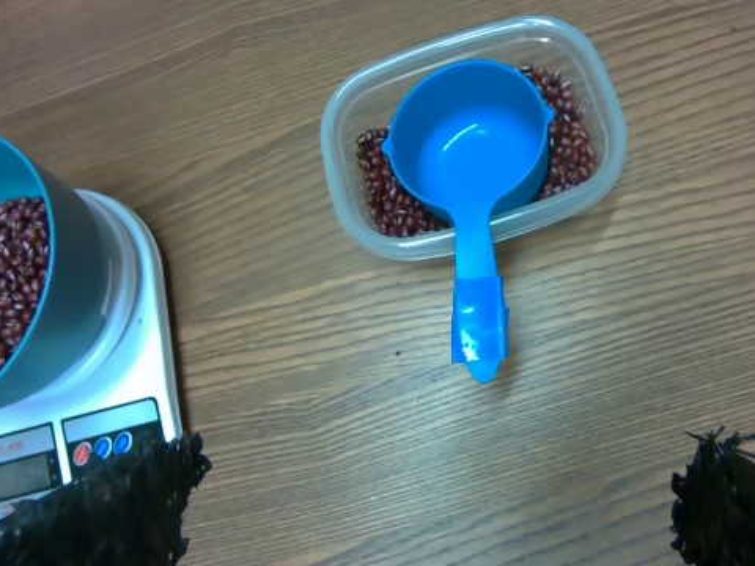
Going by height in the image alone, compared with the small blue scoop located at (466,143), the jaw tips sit lower.
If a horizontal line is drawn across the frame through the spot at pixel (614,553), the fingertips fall above it.
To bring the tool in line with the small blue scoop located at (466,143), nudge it right.
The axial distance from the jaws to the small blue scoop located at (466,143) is 24.9 cm.
